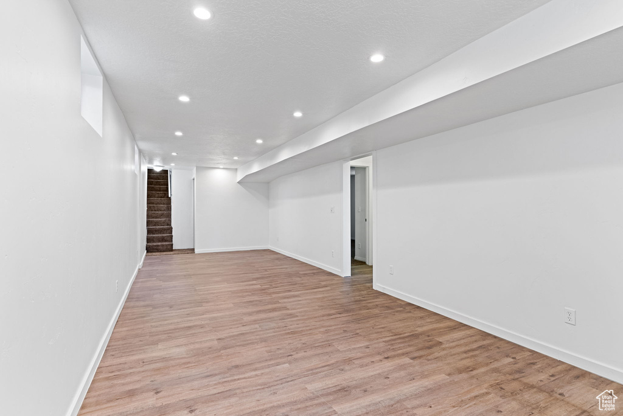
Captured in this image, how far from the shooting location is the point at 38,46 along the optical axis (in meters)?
1.39

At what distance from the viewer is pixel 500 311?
123 inches

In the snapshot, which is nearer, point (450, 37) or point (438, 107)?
point (450, 37)

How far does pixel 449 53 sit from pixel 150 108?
332 centimetres

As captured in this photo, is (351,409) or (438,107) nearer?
(351,409)

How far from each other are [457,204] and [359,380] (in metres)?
2.23

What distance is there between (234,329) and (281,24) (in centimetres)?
283

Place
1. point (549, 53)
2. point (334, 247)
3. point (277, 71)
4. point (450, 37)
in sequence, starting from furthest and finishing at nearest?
point (334, 247) → point (277, 71) → point (450, 37) → point (549, 53)

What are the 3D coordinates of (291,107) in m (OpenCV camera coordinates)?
(-0.24, -1.19, 3.78)

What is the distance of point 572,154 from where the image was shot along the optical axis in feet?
8.48

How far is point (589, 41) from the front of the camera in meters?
1.72

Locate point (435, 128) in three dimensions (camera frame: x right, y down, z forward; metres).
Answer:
(1.39, -0.89, 3.57)

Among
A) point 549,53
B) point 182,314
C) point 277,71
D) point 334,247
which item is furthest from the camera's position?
point 334,247

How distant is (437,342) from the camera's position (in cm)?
299

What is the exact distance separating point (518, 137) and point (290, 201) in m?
5.86

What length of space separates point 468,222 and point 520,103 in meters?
1.30

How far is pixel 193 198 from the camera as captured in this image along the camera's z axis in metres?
9.87

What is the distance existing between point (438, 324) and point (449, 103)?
229 centimetres

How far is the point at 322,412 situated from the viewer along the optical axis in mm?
1962

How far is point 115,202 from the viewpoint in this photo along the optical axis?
11.2 ft

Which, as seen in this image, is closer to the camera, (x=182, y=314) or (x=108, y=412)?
(x=108, y=412)

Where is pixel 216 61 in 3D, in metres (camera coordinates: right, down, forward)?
(-0.78, -1.21, 2.62)

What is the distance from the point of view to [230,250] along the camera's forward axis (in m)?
9.37
